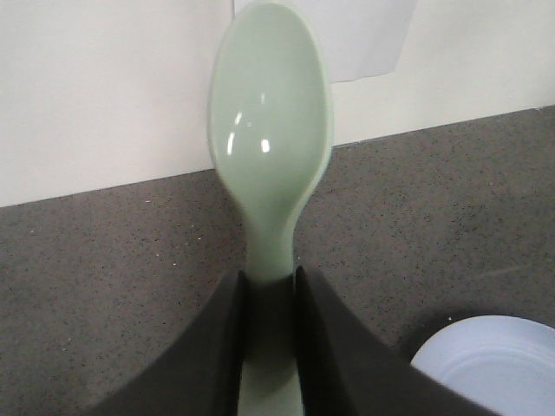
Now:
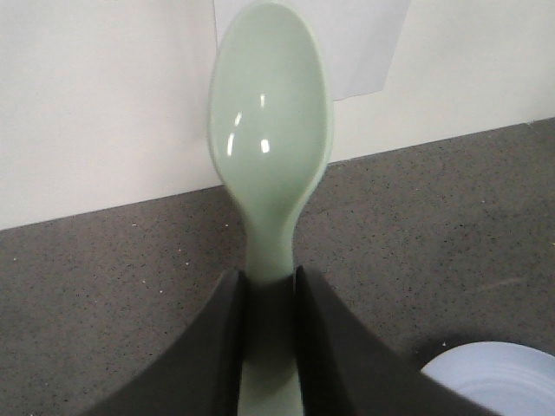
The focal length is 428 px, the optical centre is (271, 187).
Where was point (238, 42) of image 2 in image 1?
moved
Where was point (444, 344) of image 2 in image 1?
[450, 318]
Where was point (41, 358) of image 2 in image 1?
[58, 325]
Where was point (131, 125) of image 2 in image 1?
[147, 101]
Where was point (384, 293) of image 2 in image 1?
[392, 269]
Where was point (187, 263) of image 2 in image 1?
[200, 238]
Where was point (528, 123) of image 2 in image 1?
[537, 109]
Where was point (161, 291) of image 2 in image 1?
[175, 264]
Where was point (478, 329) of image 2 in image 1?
[483, 305]
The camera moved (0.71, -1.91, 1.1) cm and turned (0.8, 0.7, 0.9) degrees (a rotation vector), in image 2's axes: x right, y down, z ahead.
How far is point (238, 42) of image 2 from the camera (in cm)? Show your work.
In image 1: it moved, so can't triangulate
Estimated depth ≈ 10.3 cm
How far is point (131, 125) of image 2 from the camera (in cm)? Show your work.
In image 1: (147, 101)
Lens distortion: small
With the camera's turn undone = (147, 101) rotated by (-0.8, -0.7, -0.9) degrees = (140, 109)
Parallax in y = 109 - 125 = -16 px
Pixels from centre = 109 - 187 = -78 px
Depth = (focal length × move down - pixels from centre × move ahead) / parallax = (428 × (-1.91) - (-78) × 1.1) / (-16) = (-817.48 - (-85.8)) / (-16) = -731.68 / (-16) = 45.7 cm
